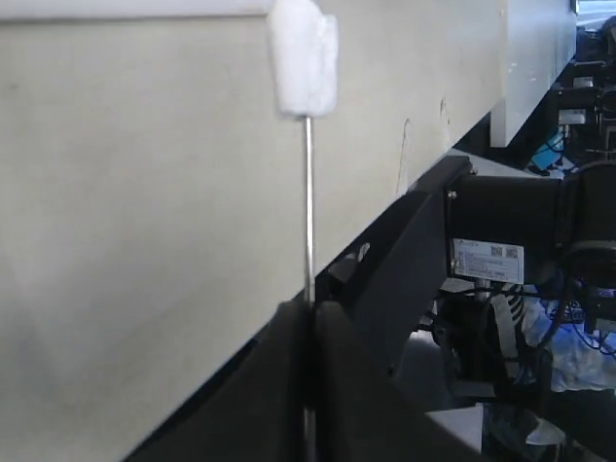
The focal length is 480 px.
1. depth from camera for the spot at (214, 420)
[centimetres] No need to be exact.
7 cm
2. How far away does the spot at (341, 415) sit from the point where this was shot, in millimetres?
71 mm
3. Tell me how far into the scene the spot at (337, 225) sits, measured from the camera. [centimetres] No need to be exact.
31 cm
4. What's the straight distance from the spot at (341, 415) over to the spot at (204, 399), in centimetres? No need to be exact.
16 cm
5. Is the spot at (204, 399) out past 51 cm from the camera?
no
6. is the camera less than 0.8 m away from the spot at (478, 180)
yes
